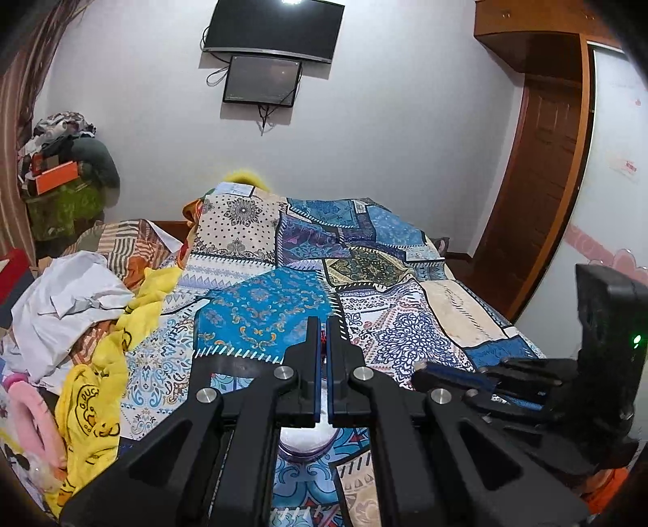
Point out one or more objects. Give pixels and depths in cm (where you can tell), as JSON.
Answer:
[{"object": "wooden door", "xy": [542, 194]}, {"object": "yellow garment", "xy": [93, 405]}, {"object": "bowl", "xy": [307, 442], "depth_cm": 19.8}]

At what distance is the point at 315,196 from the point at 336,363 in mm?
1577

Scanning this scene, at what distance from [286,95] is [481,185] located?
1.78 m

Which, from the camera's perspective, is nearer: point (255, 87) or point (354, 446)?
point (354, 446)

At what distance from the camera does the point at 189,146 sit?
120.4cm

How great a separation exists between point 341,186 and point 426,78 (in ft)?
3.37

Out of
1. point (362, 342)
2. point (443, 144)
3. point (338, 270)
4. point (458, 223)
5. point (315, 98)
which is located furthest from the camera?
point (458, 223)

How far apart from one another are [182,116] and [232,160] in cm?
43.4

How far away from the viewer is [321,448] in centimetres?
18.9

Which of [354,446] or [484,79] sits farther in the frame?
[484,79]

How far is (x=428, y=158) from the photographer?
5.284 ft

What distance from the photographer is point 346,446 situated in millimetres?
210

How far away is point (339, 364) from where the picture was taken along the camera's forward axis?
0.09 metres

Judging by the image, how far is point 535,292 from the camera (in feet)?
3.32

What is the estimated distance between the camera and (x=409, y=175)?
1.65 metres

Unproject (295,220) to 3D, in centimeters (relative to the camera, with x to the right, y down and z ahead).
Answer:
(-8.9, -12.7, 75.4)

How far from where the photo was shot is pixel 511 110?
148.7 cm

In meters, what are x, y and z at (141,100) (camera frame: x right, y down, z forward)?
(-1.095, -0.959, 0.939)
